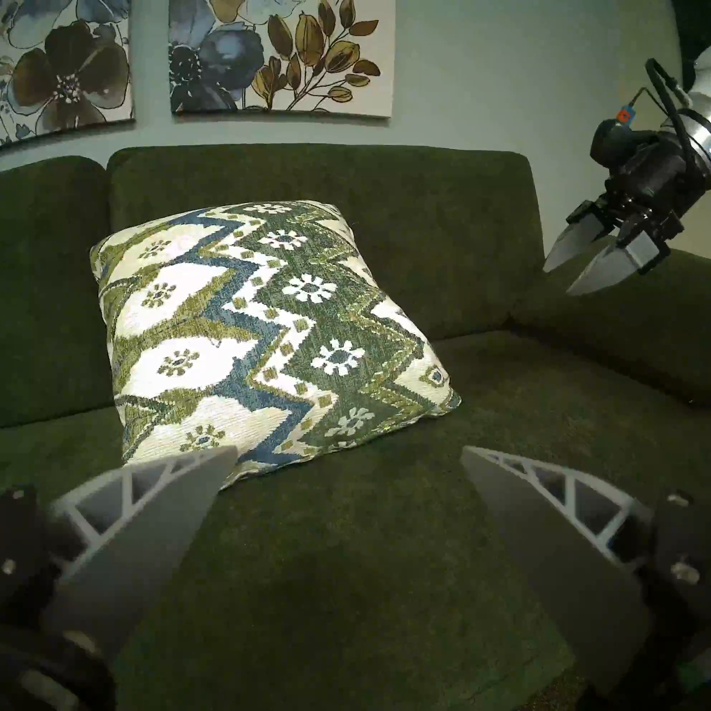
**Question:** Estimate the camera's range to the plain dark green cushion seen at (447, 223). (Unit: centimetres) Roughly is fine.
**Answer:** 74 cm

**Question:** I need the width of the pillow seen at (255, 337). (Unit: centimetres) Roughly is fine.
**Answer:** 33 cm

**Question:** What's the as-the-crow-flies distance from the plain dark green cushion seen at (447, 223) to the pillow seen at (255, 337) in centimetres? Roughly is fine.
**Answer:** 57 cm

